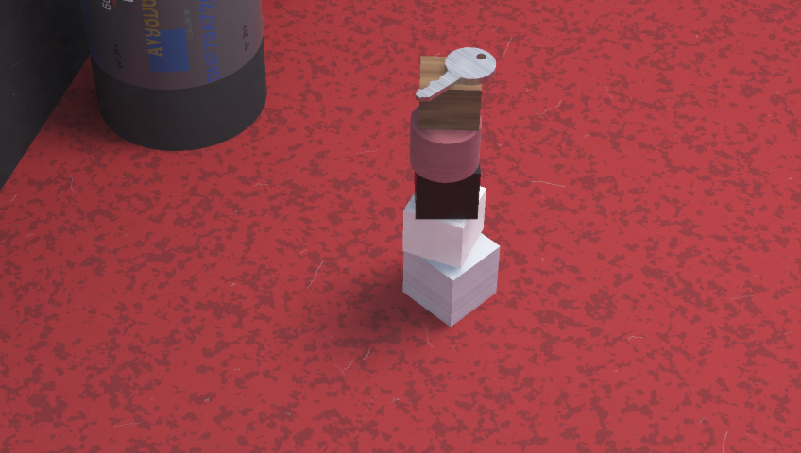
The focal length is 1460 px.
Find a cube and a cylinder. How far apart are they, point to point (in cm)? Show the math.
Cube: at (452, 283), depth ≈ 63.6 cm
Cylinder: at (443, 152), depth ≈ 58.7 cm
Difference across the image ≈ 5.5 cm
Depth difference = 63.6 − 58.7 = 4.9 cm
Distance = √(difference across the image² + depth difference²) = √(5.5² + 4.9²) = 7.4 cm
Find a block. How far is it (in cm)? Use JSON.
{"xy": [449, 103], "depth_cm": 57.8}
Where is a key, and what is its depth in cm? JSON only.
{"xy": [461, 72], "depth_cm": 57.6}
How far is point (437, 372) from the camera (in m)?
0.637
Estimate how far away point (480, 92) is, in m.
0.574
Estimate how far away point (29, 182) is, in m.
0.720
